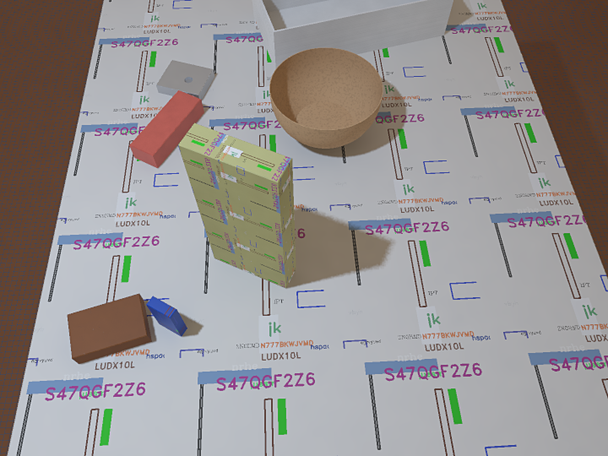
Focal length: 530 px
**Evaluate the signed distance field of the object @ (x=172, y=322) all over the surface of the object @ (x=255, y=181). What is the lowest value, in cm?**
10

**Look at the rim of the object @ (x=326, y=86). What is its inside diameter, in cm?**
16

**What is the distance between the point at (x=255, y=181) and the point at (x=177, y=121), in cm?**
34

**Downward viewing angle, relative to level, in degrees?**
59

